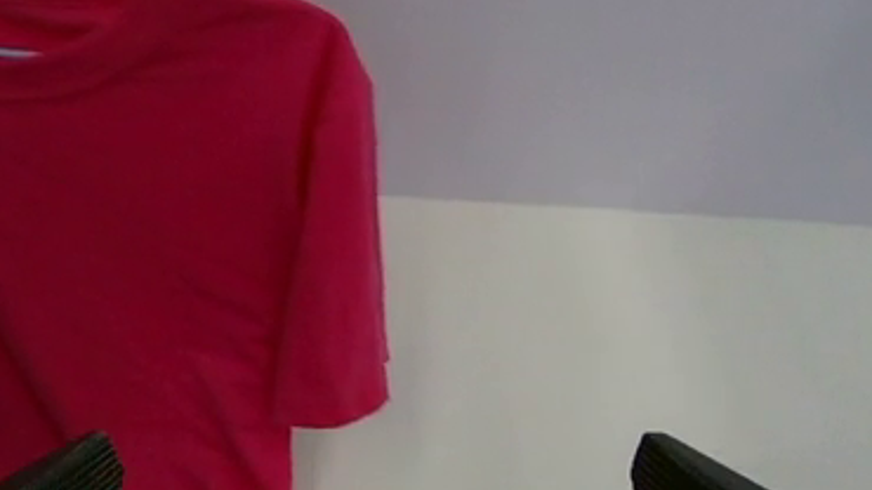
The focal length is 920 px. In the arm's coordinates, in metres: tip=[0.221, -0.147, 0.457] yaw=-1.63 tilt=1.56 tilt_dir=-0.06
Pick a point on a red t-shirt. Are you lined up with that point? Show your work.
Red t-shirt: at (57, 217)
Going straight down, the gripper lands: below the picture
Offset right in the picture: about -0.150 m
Offset up in the picture: about 0.279 m
Picture right, in the arm's axes = (cos(yaw), sin(yaw)) = (cos(-1.63), sin(-1.63)) = (-0.059, -0.998)
Picture up, in the arm's axes = (-sin(yaw), cos(yaw)) = (0.998, -0.059)
Move = offset right * picture right + offset up * picture up = -0.150 * (-0.059, -0.998) + 0.279 * (0.998, -0.059) = (0.287, 0.133) m
Target = tip + move = (0.221, -0.147) + (0.287, 0.133) = (0.508, -0.014) m
Length of the move = sqrt(0.287^2 + 0.133^2) = 0.316 m
Lined up (within 0.02 m)? 0.316 >= 0.02, so no
